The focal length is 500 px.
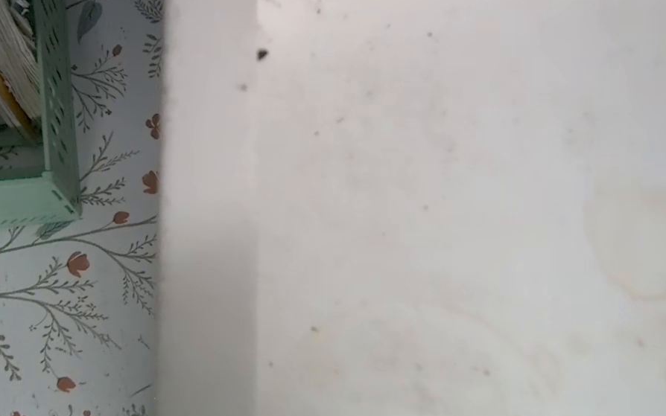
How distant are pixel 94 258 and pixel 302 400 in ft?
0.85

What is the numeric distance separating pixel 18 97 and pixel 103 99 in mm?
81

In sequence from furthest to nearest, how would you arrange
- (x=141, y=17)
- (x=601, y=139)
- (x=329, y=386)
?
(x=141, y=17) → (x=601, y=139) → (x=329, y=386)

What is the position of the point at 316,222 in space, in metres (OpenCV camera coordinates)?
(-0.004, 0.003, 0.109)

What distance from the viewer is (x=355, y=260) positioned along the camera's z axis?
0.11 meters

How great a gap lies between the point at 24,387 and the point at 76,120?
17.6 cm

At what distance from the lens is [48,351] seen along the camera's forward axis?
289 millimetres

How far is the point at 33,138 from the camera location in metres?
0.30

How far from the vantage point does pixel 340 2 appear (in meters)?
0.12

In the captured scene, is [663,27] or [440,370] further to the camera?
[663,27]

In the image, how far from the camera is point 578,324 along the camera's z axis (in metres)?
0.13

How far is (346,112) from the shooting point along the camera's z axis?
0.380 ft

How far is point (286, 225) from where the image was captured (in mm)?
107

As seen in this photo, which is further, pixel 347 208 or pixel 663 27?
pixel 663 27

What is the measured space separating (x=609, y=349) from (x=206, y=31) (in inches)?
4.19

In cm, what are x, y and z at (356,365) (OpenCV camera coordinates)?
(0.4, 3.0, 10.8)

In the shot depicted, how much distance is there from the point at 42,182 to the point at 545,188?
231 mm

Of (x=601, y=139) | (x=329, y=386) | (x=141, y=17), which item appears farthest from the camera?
(x=141, y=17)

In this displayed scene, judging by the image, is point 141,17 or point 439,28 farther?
point 141,17

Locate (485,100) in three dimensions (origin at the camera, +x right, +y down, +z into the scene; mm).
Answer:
(32, -23, 127)

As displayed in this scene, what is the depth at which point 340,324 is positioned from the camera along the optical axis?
108mm

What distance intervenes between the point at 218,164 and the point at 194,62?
0.59 inches

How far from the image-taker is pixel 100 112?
1.087 ft
